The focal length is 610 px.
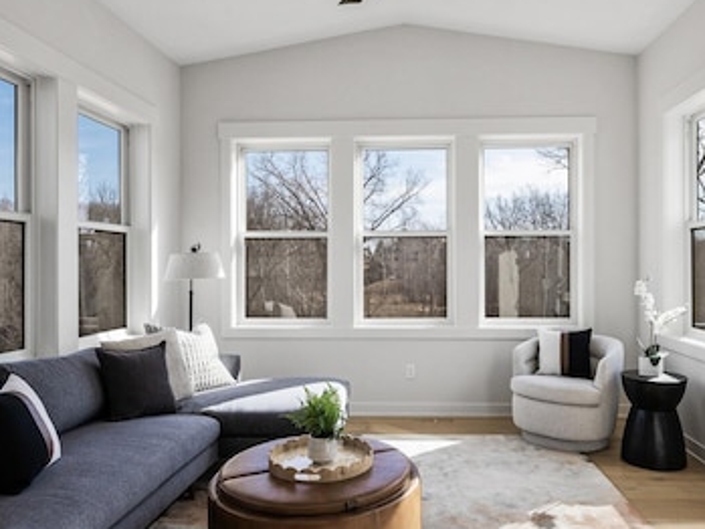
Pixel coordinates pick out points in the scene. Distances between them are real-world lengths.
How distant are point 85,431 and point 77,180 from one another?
5.27 feet

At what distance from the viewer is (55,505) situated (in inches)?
82.1

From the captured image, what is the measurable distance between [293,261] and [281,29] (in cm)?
180

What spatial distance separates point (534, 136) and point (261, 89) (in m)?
2.23

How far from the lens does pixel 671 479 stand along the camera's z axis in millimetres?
3331

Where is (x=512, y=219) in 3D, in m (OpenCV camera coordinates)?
(1.32, -0.37, 4.89)

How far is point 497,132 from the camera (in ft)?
15.6

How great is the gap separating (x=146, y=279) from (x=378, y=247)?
179 centimetres

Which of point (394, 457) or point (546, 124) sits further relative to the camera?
point (546, 124)

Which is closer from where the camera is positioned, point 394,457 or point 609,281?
point 394,457

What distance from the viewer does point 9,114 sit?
3480 millimetres

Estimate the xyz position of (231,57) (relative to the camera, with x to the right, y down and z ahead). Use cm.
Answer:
(-96, -168, 505)

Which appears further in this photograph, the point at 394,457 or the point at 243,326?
the point at 243,326

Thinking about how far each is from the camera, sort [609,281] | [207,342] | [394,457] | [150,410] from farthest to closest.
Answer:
[609,281]
[207,342]
[150,410]
[394,457]

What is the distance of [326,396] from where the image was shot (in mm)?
2401

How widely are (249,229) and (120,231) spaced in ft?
3.50

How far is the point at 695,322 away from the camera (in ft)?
12.9

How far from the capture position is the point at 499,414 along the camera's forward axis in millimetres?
4741

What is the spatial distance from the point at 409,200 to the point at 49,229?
2621 mm

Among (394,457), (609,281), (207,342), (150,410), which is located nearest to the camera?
(394,457)

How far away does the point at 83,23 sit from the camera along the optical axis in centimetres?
379

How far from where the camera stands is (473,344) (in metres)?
4.78

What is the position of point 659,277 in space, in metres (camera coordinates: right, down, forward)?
(2.23, 0.09, 4.23)
